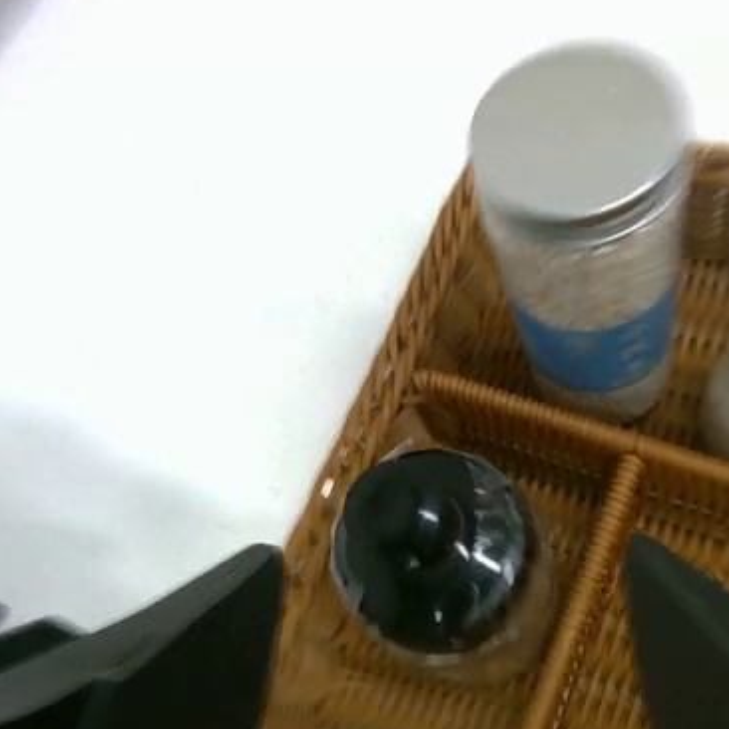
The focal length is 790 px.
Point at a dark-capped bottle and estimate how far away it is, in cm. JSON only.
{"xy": [435, 548], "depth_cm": 20.2}
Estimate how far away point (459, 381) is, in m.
0.289
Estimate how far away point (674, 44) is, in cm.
40.3
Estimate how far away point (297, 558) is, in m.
0.281
